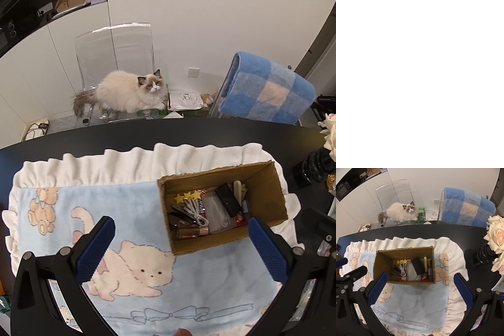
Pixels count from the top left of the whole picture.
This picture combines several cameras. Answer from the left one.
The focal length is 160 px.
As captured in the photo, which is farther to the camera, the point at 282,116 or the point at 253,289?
the point at 282,116

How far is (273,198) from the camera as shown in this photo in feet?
0.760

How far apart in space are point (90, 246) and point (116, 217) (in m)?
0.258

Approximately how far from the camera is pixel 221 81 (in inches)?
44.23

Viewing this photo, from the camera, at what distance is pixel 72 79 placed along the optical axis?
94.6cm

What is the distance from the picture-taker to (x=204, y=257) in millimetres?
293

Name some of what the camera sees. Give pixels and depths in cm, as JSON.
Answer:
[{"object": "brown bottle", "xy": [191, 231], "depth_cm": 29.2}]

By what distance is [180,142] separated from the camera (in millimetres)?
396

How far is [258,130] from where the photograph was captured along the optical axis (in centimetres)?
42.3

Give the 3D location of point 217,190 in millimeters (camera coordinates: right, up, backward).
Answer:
(98, -45, -299)

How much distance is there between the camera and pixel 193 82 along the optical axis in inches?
45.06

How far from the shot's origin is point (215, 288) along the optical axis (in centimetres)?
26.3

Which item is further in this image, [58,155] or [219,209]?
[58,155]

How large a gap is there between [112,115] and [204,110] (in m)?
0.805

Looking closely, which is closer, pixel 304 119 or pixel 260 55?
pixel 260 55

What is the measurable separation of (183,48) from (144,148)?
895 millimetres

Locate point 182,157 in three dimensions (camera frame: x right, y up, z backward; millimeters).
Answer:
(33, 24, -352)

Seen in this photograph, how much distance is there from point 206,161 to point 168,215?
5.99 inches
